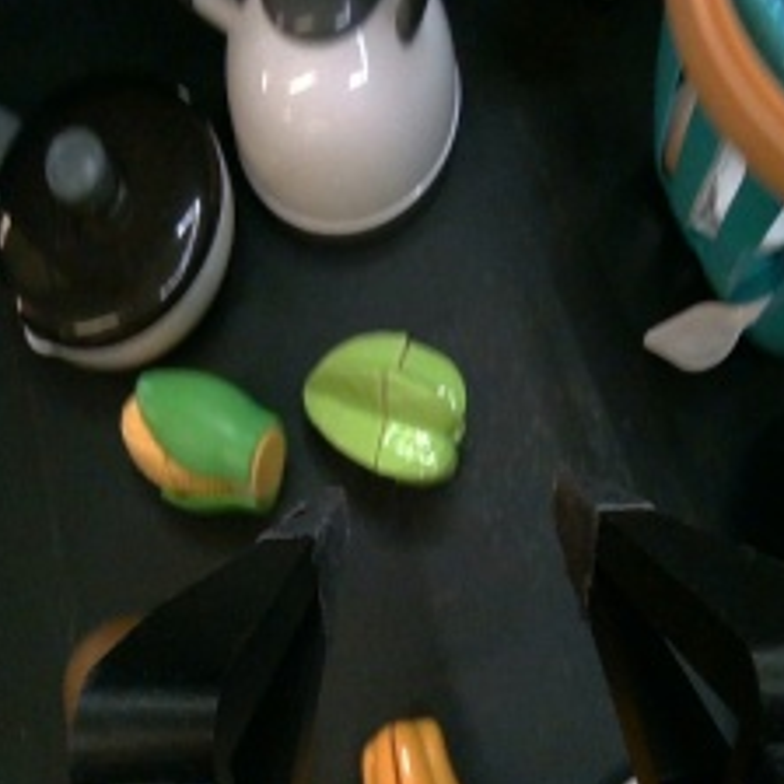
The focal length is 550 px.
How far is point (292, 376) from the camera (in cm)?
27.6
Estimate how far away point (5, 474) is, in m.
0.27
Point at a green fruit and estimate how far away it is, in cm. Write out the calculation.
Position in the image: (397, 404)
Opposite edges: (316, 367), (460, 439)
Size in pixels = √((460 − 316)² + (439 − 367)²) = 161 px
Actual size ≈ 7.0 cm
Distance = focal length × actual size / size in pixels = 550 × 7.0 / 161 = 23.9 cm
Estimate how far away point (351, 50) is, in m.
0.24
